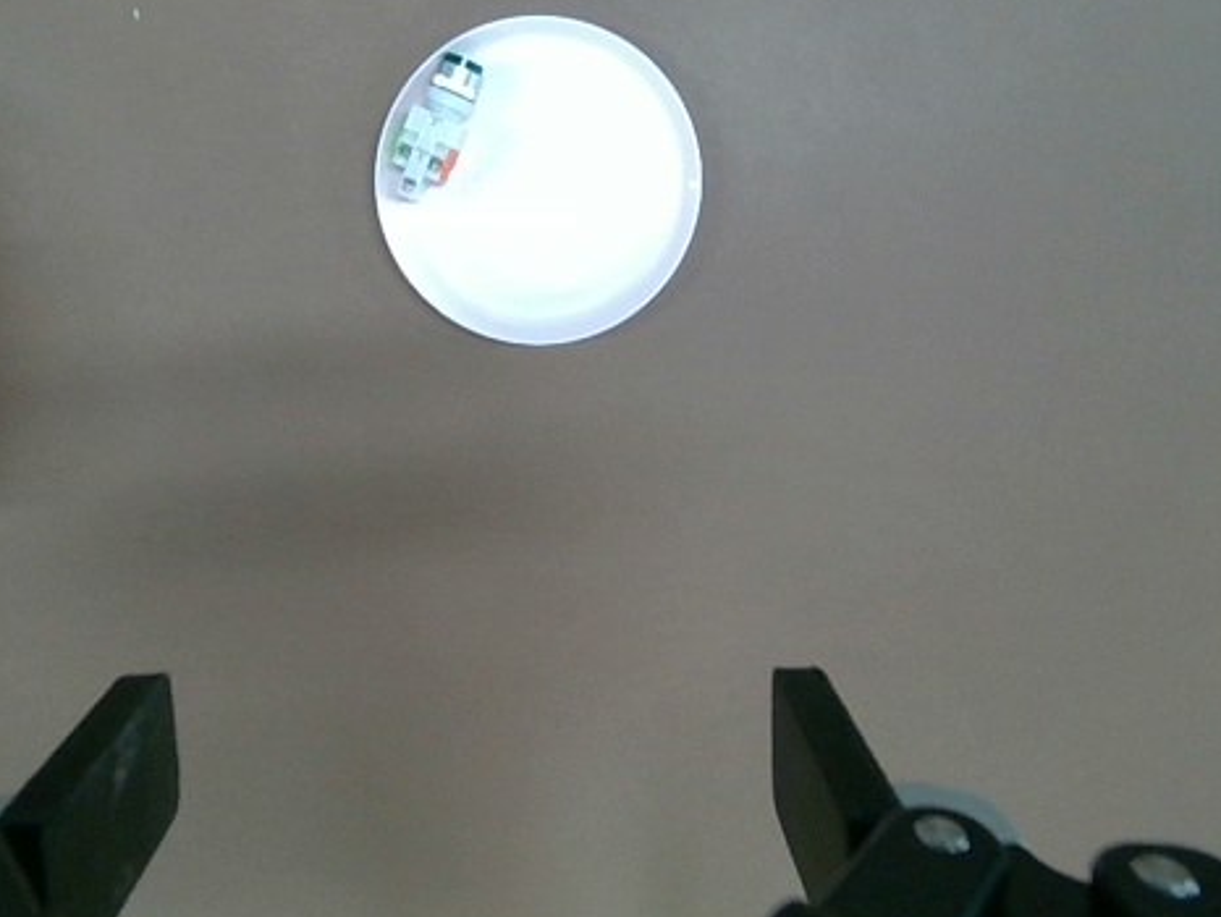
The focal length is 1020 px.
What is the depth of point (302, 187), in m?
0.59
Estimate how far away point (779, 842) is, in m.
0.64
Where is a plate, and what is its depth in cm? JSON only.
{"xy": [562, 224], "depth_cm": 59.2}
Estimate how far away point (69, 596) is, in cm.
62.5
